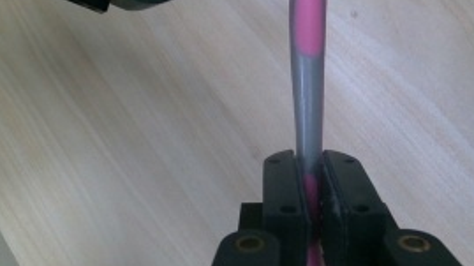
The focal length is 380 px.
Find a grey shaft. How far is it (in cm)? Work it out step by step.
Pixel: (307, 66)
Edge pixels: (307, 57), (307, 175)
Size in pixels = 175 − 57 = 118 px
Real size ≈ 2.7 cm
Distance = focal length × real size / size in pixels = 380 × 2.7 / 118 = 8.7 cm
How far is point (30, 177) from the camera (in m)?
0.227
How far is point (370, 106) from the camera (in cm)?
18.5
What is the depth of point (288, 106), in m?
0.194
